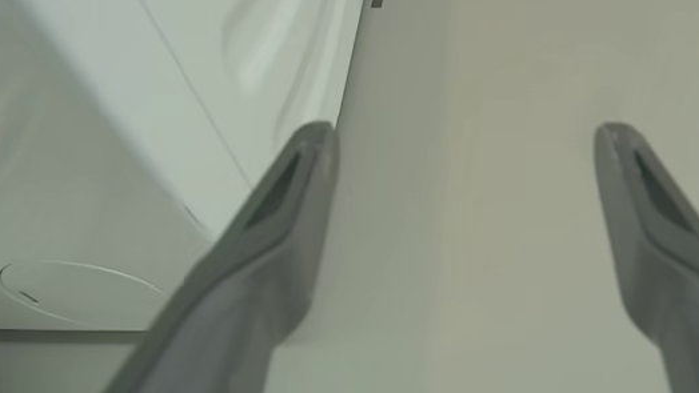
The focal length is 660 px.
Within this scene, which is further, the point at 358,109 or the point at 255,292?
the point at 358,109

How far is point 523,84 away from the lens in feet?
2.00

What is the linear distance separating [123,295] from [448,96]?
0.33 metres

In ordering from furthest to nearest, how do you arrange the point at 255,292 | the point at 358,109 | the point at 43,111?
the point at 358,109 → the point at 43,111 → the point at 255,292

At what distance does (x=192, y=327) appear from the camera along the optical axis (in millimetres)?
78

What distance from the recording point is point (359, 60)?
0.68 metres

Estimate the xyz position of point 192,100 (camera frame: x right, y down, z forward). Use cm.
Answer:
(-8.1, -5.1, 35.2)

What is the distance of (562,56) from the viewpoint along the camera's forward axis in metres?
0.62

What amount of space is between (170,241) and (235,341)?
0.32 metres

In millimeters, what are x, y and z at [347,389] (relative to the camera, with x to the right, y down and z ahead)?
(-1, 131, 469)

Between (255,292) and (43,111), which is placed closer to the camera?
(255,292)

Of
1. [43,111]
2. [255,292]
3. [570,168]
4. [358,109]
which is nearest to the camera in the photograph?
[255,292]

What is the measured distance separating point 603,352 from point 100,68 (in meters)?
0.35

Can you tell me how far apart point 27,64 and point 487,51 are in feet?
1.54

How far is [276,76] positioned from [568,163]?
255mm

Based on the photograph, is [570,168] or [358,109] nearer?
[570,168]

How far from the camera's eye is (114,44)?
289 millimetres

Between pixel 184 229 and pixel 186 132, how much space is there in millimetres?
55

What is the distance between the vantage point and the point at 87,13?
0.893 ft

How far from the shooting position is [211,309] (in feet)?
0.26

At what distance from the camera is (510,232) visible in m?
0.51

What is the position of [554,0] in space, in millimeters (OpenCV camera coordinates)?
(220, -214, 675)

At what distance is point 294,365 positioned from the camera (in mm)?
487
